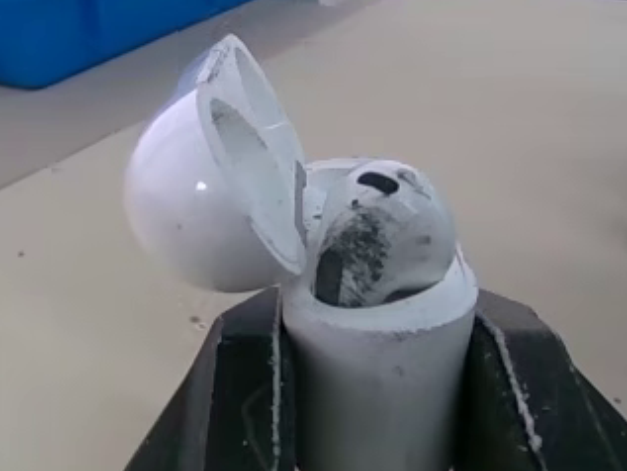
Operator: depth from camera for the white earbud case seen at (374, 384)
Robot: around 7.3 cm
Operator: The spot at pixel (206, 454) or the spot at pixel (570, 266), farther from camera?
Robot: the spot at pixel (570, 266)
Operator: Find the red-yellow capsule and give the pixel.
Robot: not in frame
